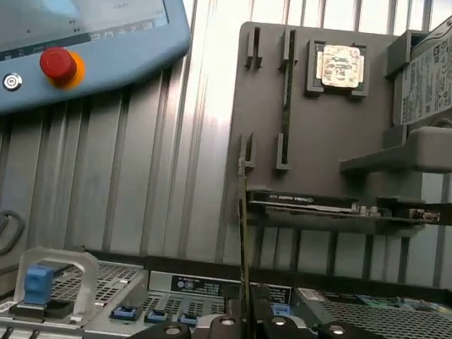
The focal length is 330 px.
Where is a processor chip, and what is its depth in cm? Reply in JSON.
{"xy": [341, 63], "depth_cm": 34.2}
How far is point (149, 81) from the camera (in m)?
0.352
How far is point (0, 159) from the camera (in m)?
0.344
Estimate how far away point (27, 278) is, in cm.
18.5
